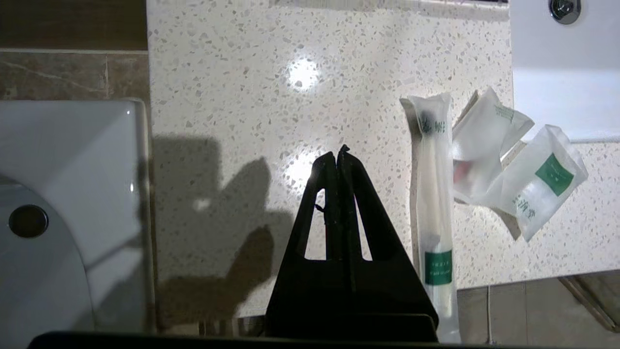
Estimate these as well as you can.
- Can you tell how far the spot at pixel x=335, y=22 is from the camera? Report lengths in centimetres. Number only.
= 26.1
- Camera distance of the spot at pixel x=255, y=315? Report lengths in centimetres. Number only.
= 25.2
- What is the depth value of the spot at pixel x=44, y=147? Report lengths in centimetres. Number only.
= 42.2
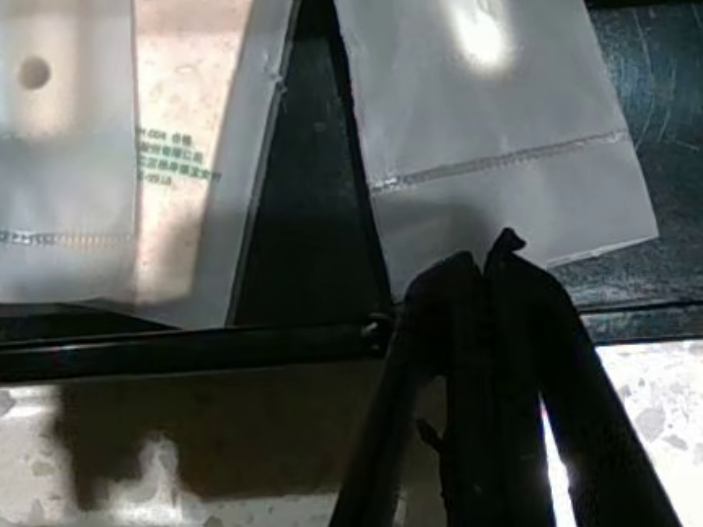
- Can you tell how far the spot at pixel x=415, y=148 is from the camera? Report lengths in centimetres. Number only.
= 14.8
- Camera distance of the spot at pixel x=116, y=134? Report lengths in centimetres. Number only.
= 15.5
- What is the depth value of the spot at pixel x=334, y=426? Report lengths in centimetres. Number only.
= 16.9
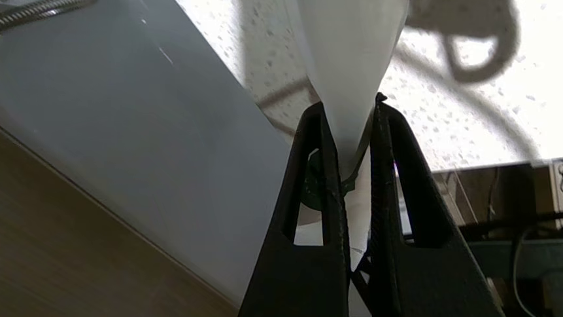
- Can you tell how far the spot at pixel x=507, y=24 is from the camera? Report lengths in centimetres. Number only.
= 17.2
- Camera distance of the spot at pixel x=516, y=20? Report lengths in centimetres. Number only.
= 16.9
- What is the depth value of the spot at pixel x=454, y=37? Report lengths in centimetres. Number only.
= 18.4
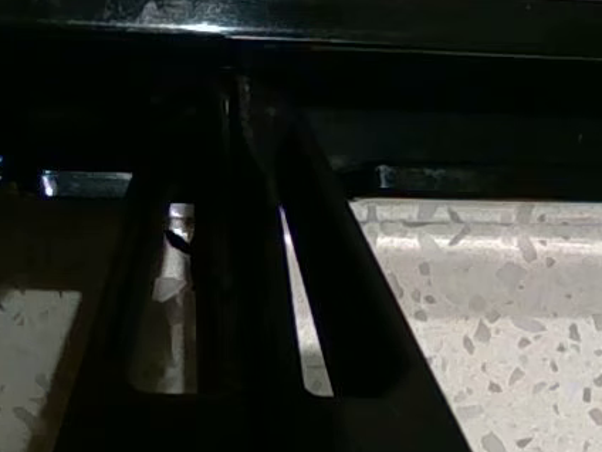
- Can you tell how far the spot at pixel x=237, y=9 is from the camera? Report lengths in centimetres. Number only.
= 10.3
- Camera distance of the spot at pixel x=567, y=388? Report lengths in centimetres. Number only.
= 18.0
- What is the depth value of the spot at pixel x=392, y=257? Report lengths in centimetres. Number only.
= 17.5
